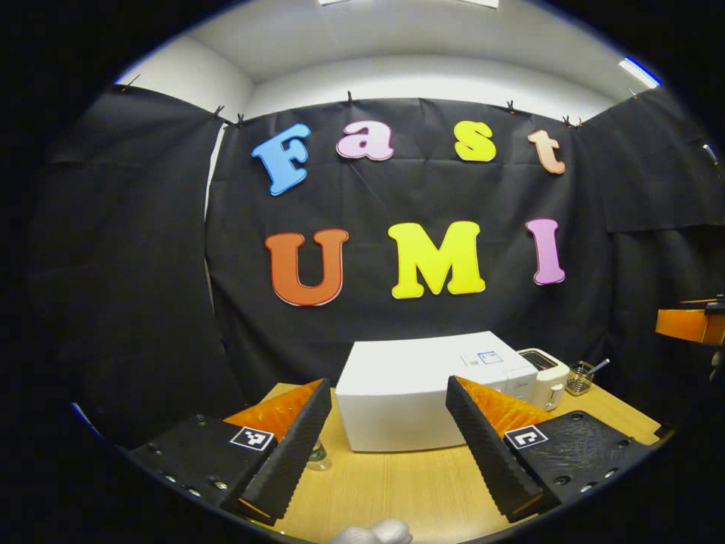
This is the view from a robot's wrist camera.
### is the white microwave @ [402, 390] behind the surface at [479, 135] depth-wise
Nope

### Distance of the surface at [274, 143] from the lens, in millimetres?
822 millimetres

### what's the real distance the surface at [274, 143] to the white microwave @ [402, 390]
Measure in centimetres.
104.6 centimetres

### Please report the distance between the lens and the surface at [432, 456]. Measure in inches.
14.4 inches

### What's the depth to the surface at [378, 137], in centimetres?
82.5 centimetres

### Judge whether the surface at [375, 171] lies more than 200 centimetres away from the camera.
Nope

